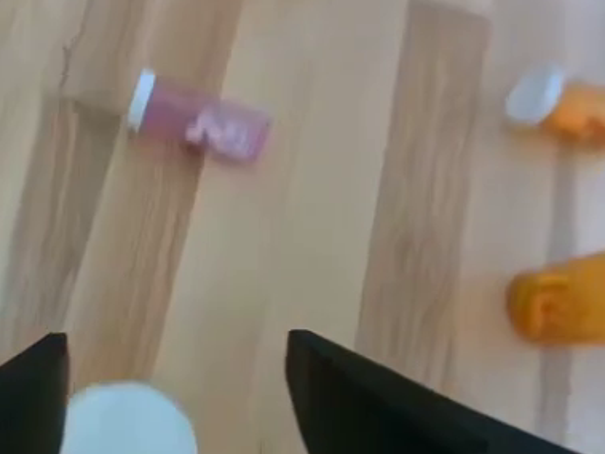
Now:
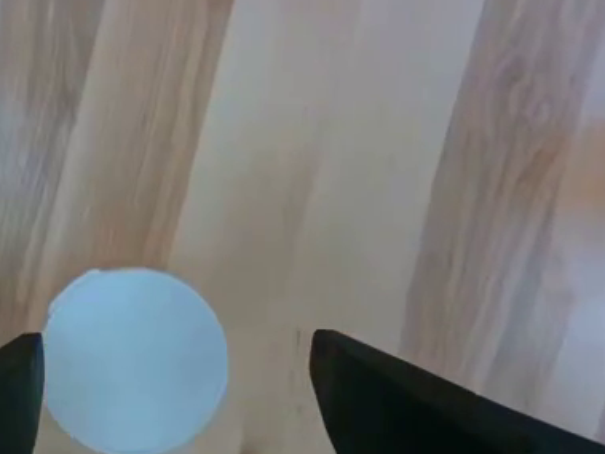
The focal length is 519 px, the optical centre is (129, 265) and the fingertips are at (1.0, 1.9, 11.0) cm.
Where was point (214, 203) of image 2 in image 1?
[187, 336]
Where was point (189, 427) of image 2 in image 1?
out of view
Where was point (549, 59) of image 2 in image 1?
[431, 232]
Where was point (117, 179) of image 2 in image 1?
[110, 318]
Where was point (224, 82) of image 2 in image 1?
[191, 249]
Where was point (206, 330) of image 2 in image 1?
[180, 434]
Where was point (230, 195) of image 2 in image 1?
[200, 331]
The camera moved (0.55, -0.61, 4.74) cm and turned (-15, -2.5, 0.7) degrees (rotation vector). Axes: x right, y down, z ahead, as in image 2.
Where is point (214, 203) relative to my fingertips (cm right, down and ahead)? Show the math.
In image 1: (187, 336)
Lens distortion: small
Corrected for the turn = (187, 336) rotated by (15, 2.5, -0.7) degrees = (210, 198)
Shift in y = 198 − 203 = -5 px, too small to triangulate
Depth by eye ≈ 18.7 cm
Right of the camera = (x − centre x) × depth ÷ focal length = (214 − 129) × 18.7 ÷ 519 = 3.1 cm
Down from the camera = (y − centre y) × depth ÷ focal length = (203 − 265) × 18.7 ÷ 519 = -2.2 cm
Offset = (right, down, depth) − fingertips = (3.1, -2.2, 18.7) − (1.0, 1.9, 11.0) = (2.1, -4.1, 7.7) cm
Between the fingers? no
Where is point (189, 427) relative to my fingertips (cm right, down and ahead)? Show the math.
In image 1: out of view, so can't triangulate
Depth by eye ≈ 12.2 cm
Right of the camera = (x − centre x) × depth ÷ focal length = (189 − 129) × 12.2 ÷ 519 = 1.4 cm
Down from the camera = (y − centre y) × depth ÷ focal length = (427 − 265) × 12.2 ÷ 519 = 3.8 cm
Offset = (right, down, depth) − fingertips = (1.4, 3.8, 12.2) − (1.0, 1.9, 11.0) = (0.4, 1.9, 1.2) cm
Between the fingers? no
